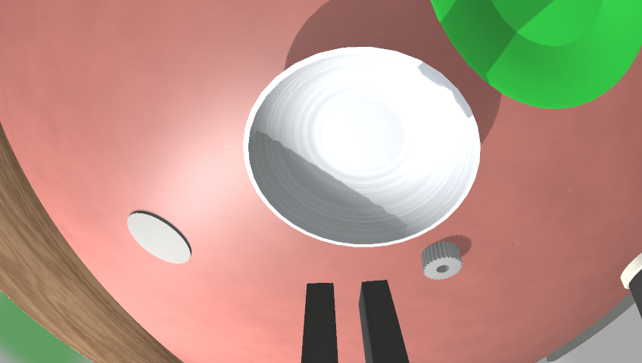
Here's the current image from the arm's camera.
How distant is the bowl at pixel <362, 147> from the coaster at pixel <159, 237>? A rough figure will do.
~255 millimetres.

The gear at pixel <439, 258> vs the bowl at pixel <362, 147>, which is nearer the lens?
The bowl.

Give me the depth of pixel <174, 4>. A rough figure will do.
~143 millimetres.

Which is the far one, pixel <574, 151> or pixel <578, 280>?
Pixel <578, 280>.

Depth reading at the coaster at pixel <159, 237>? A rough figure will do.
~296 millimetres.

Camera distance of pixel <144, 237>? A rough figure will do.
~304 millimetres.

How far is the gear at pixel <439, 258> from pixel <574, 151>? A rough figure will do.
~148 millimetres.

